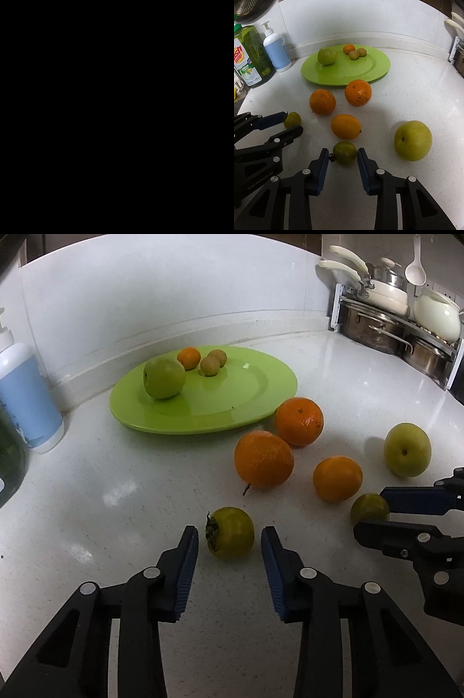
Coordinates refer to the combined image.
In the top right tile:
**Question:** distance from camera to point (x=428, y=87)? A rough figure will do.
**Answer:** About 21 centimeters.

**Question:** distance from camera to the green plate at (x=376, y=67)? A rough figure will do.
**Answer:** About 23 centimeters.

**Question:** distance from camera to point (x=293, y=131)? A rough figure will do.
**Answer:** About 13 centimeters.

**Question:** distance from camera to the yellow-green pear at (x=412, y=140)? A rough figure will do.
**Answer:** About 10 centimeters.

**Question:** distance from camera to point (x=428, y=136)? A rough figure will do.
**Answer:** About 10 centimeters.

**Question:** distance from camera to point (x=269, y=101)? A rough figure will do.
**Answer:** About 21 centimeters.

